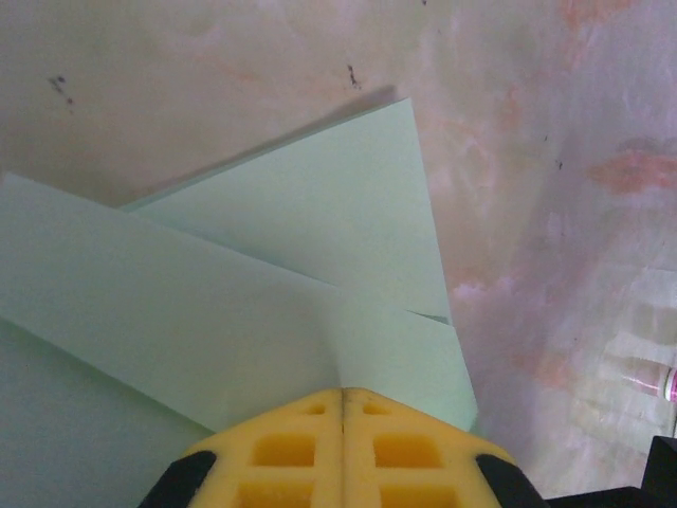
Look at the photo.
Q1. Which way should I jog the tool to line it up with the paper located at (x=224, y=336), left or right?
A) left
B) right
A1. A

